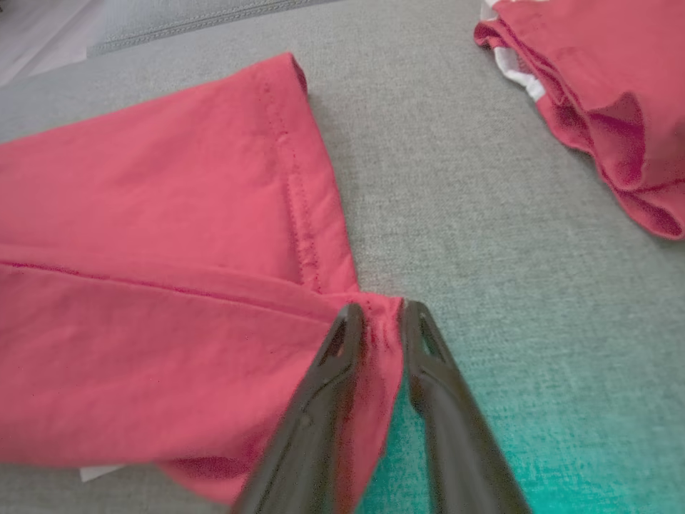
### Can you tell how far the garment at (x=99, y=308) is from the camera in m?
0.122

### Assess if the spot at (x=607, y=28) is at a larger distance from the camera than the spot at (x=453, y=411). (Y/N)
Y

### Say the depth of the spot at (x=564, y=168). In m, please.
0.124

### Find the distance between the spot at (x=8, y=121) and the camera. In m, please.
0.250

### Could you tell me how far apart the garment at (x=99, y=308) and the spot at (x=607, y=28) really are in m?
0.223

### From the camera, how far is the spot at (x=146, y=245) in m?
0.137

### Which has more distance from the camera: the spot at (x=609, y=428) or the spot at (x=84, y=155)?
spot at (x=84, y=155)

